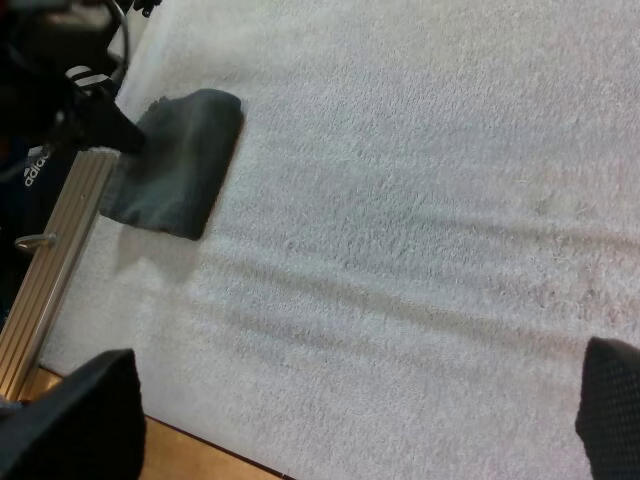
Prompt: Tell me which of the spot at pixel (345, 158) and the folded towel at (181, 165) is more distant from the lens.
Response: folded towel at (181, 165)

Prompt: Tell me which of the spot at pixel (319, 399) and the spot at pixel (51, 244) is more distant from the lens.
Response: spot at pixel (51, 244)

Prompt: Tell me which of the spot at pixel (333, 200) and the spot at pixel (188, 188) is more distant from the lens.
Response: spot at pixel (188, 188)

